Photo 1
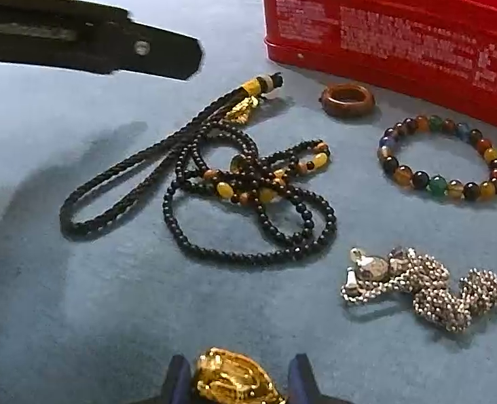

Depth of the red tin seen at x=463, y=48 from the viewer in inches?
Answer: 7.6 inches.
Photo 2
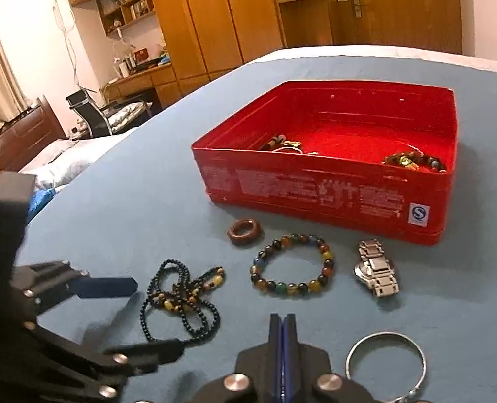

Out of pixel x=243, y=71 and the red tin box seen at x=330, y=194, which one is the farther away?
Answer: Pixel x=243, y=71.
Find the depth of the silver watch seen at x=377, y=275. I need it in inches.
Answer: 7.5 inches.
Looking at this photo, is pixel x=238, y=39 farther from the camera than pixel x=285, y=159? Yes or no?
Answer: Yes.
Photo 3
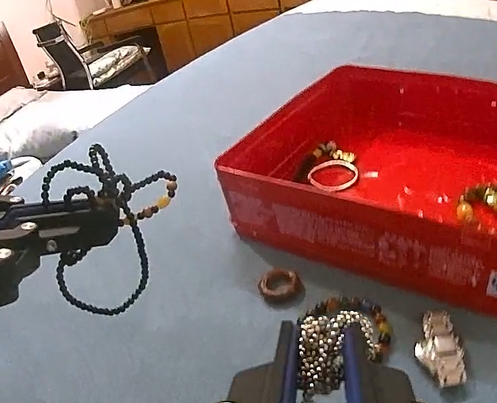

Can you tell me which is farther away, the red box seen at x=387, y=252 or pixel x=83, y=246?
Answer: The red box seen at x=387, y=252.
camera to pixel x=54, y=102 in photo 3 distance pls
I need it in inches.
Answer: 86.6 inches.
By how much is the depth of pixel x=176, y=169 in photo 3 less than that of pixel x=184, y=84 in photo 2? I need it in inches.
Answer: 85.3 inches.
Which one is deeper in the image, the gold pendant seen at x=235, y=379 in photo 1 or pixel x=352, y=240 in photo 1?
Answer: Pixel x=352, y=240 in photo 1.
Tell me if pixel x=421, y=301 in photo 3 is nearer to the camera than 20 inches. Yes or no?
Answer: Yes.
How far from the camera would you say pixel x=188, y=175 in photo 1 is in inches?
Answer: 7.2 inches.
